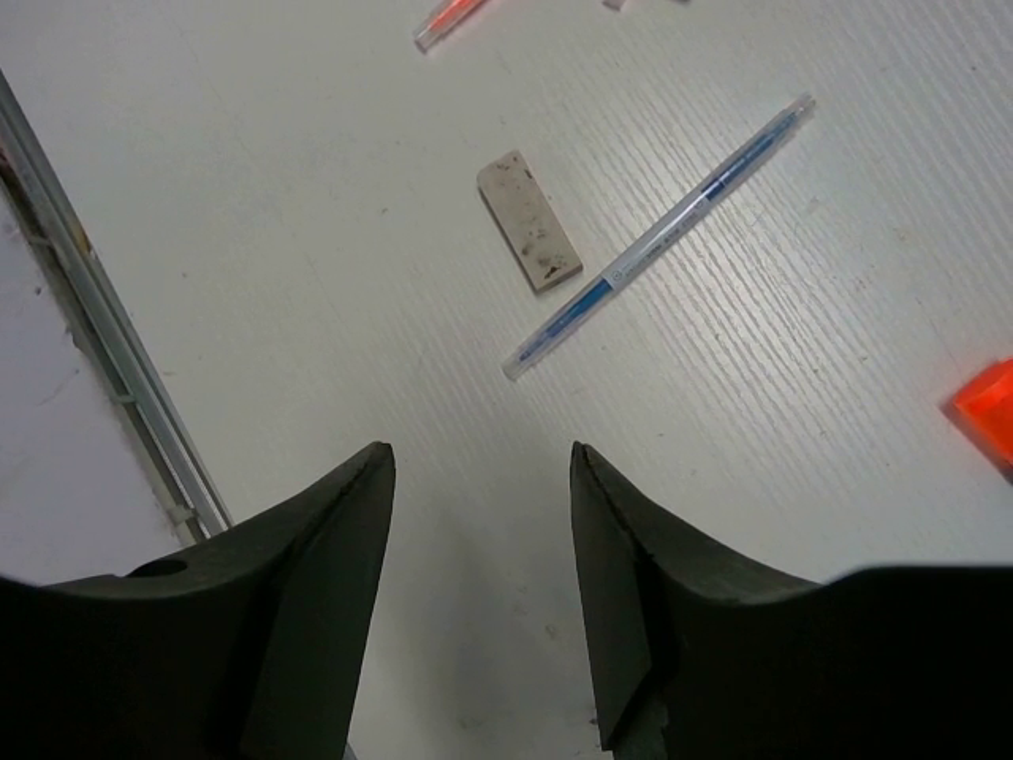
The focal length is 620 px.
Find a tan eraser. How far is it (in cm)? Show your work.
Position in the image: (531, 241)
Endpoints: (493, 160), (561, 282)
Apparent size = sqrt((561 - 493)^2 + (282 - 160)^2) = 140 px
Actual size: about 5.6 cm
Depth = focal length * actual size / apparent size = 620 * 5.6 / 140 = 24.8 cm
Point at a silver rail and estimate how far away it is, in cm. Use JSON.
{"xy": [95, 301], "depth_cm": 29.8}
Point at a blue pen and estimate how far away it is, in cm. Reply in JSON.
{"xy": [665, 238], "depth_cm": 24.0}
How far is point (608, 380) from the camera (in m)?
0.247
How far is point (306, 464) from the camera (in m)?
0.274
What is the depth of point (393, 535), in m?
0.265
